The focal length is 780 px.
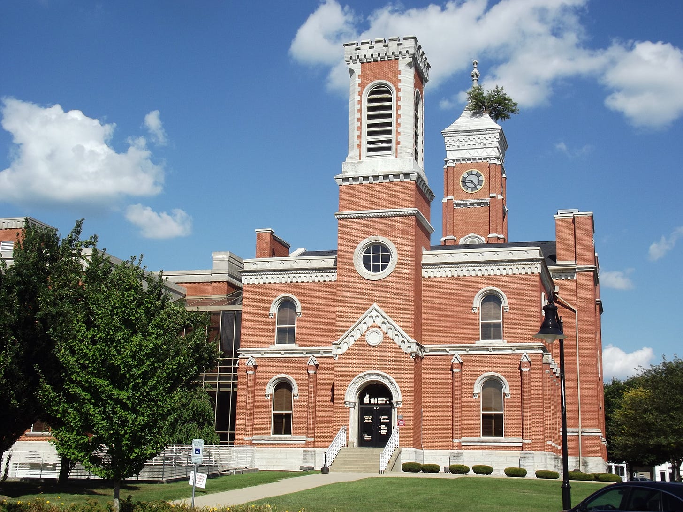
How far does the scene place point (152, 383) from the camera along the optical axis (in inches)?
829

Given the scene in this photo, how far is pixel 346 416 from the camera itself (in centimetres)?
3662

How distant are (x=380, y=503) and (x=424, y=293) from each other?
58.1 ft

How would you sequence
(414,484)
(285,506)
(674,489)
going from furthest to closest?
(414,484)
(285,506)
(674,489)

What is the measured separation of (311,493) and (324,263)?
17.2 meters

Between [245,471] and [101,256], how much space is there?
12329 millimetres

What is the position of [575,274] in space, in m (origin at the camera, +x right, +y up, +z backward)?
(13.25, -1.02, -43.97)

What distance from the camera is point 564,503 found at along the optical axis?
17.8 metres

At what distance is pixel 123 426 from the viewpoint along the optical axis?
67.6 ft

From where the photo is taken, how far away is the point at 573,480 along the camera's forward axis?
33.4 metres

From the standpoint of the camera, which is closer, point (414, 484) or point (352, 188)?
point (414, 484)

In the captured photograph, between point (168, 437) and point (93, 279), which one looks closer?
point (168, 437)

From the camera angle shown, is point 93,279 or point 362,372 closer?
point 93,279

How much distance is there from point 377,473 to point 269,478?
525 centimetres

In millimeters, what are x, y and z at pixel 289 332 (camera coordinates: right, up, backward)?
(-2713, -3989, -40688)

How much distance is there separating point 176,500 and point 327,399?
49.7 feet

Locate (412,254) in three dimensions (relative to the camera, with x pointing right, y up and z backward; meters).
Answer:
(3.47, 0.08, -38.00)

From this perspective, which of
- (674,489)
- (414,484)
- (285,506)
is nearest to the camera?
(674,489)

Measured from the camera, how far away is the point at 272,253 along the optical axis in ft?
156

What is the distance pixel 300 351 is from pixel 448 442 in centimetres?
867

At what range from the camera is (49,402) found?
2312 cm

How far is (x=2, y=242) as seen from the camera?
1923 inches

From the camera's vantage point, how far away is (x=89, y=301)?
22969 millimetres
